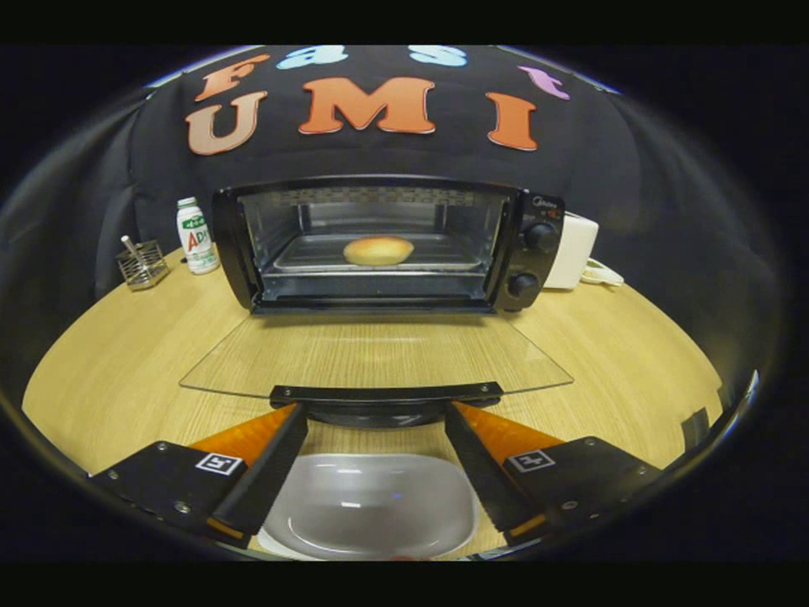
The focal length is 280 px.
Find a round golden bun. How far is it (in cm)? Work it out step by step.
Position in the image: (378, 249)
Opposite edges: (344, 250), (412, 250)
Apparent size = 412 − 344 = 68 px
Real size ≈ 7.5 cm
Depth = focal length × real size ÷ apparent size = 280 × 7.5 ÷ 68 = 30.9 cm
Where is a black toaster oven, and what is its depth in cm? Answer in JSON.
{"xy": [483, 228], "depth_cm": 28.7}
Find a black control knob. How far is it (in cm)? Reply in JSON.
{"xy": [543, 234], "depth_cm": 22.8}
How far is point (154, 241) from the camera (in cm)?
43.6
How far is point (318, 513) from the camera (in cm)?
13.9
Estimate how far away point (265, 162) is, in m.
0.646
